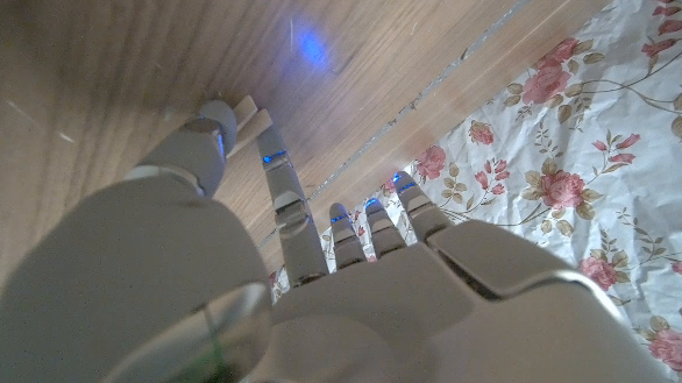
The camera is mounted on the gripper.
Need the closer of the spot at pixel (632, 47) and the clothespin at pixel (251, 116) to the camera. The clothespin at pixel (251, 116)
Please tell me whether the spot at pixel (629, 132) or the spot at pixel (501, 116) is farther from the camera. The spot at pixel (501, 116)
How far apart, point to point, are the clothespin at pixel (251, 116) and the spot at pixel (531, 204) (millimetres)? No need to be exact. 460 millimetres
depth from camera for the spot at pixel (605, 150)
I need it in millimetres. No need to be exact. 372 millimetres
